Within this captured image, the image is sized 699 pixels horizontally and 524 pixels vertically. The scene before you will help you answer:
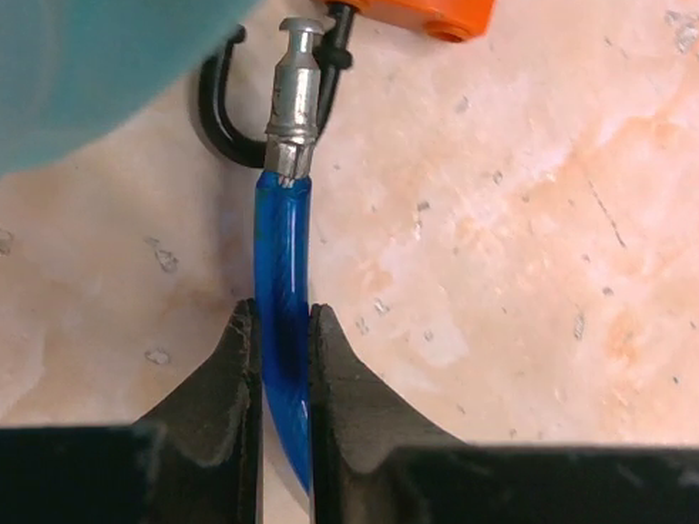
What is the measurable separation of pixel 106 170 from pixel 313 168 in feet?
0.167

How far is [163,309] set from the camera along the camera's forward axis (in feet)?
0.490

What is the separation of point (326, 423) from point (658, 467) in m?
0.052

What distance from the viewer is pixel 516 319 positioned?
175 millimetres

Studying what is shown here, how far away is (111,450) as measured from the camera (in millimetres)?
36

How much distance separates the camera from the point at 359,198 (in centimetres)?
15.9

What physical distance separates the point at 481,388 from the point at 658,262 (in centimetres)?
6.3

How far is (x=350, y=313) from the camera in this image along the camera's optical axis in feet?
0.532

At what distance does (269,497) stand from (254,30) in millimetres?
119

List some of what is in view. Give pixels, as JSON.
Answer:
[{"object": "blue cable", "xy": [285, 255]}]

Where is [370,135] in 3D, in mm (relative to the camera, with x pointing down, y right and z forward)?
(-32, 5, 158)

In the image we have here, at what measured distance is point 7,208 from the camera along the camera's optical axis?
13.7 centimetres

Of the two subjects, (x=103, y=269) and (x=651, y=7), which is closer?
(x=103, y=269)

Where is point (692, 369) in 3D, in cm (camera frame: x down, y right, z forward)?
(3.2, 10.0, 19.2)

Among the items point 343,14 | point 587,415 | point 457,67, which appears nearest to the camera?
point 343,14

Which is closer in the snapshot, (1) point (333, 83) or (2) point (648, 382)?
(1) point (333, 83)

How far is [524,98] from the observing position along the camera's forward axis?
0.549 feet

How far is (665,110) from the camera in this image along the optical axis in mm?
179
